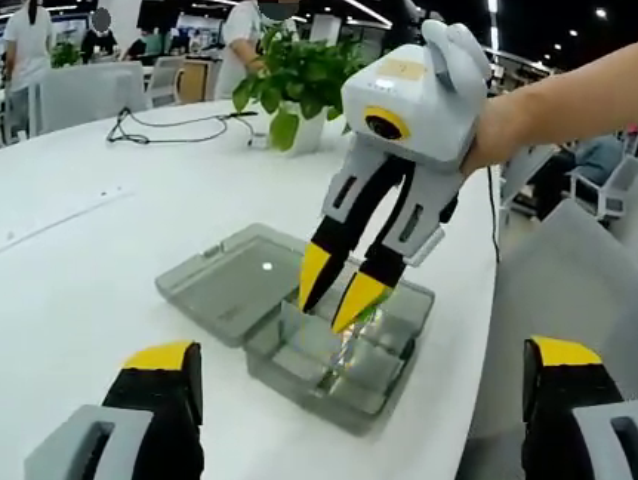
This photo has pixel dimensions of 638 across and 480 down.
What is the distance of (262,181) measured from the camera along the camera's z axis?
58.1 cm

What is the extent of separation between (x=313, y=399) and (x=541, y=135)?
0.893 ft

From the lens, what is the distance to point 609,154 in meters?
1.53

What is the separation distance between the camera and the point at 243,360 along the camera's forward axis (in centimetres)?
25.8

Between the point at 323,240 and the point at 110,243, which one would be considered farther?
the point at 110,243

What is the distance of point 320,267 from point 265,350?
10.5 centimetres

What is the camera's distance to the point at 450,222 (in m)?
0.55

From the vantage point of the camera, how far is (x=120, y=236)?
0.37 metres

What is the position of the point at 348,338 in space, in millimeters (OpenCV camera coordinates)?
(27, 97, 296)

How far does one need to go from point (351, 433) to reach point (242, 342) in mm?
110

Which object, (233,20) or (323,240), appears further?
(233,20)

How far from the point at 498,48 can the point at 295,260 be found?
20.334 ft

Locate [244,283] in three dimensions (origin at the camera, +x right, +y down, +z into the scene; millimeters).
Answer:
(-75, 45, 308)

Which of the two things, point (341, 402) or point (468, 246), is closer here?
point (341, 402)

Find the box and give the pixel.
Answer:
(324, 391)

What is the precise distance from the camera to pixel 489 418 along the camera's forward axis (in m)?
0.22

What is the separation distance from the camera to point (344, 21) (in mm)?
4600

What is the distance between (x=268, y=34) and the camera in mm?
640
